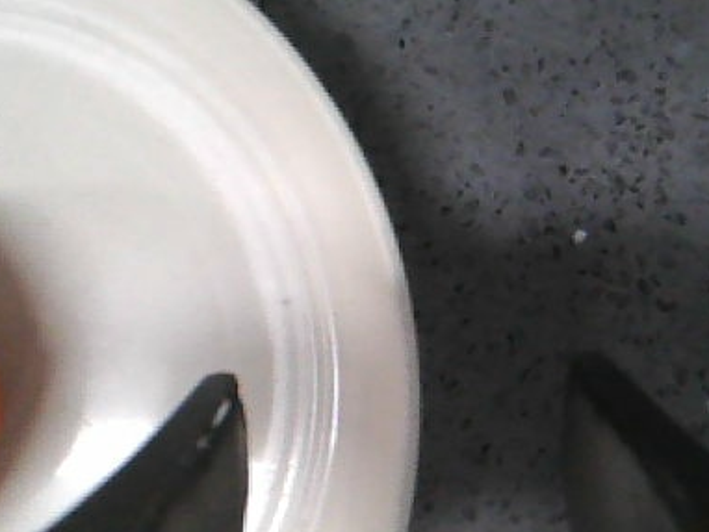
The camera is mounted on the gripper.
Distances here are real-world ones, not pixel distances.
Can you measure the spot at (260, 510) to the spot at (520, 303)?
68 mm
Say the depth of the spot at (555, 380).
191 mm
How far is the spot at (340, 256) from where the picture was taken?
180 mm
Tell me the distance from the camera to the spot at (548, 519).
191 mm
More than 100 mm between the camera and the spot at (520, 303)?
Yes
